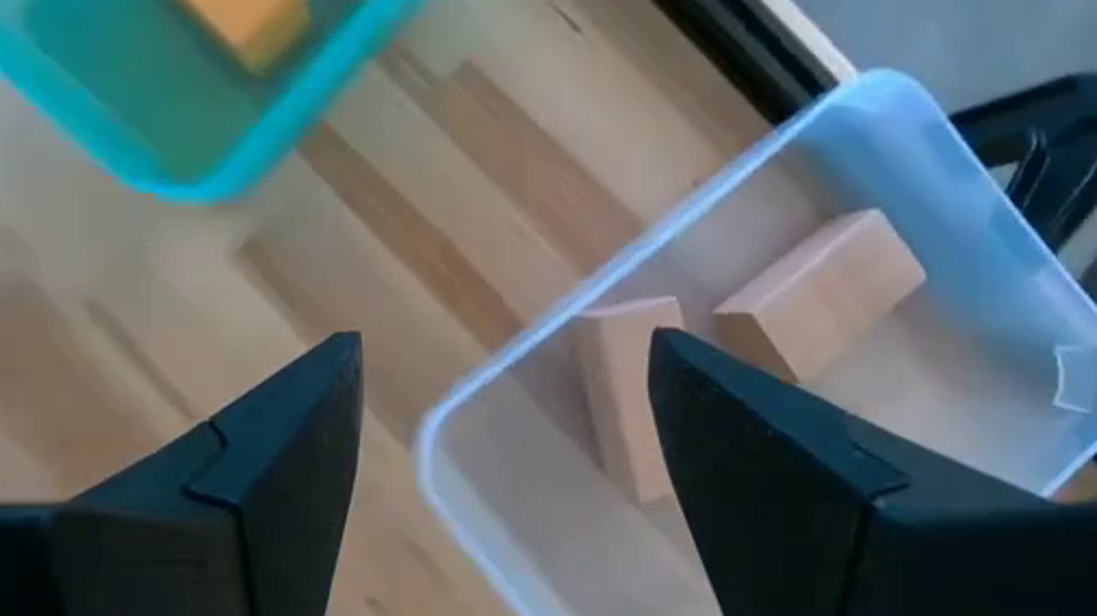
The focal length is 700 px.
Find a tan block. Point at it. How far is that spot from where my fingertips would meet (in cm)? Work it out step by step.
Where the fingertips would meet: at (516, 357), depth ≈ 10.9 cm
Tan block: at (614, 326), depth ≈ 22.5 cm
Forward = object depth - fingertip depth = 22.5 - 10.9 = 11.6 cm
Right of the fingertips ≈ 4.3 cm
Down from the fingertips ≈ 1.0 cm
Total distance = √(forward² + right² + down²) = √(11.6² + 4.3² + 1.0²) = 12.4 cm
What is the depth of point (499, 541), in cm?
24.8
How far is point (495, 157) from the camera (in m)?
0.262
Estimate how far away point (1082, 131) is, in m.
0.246
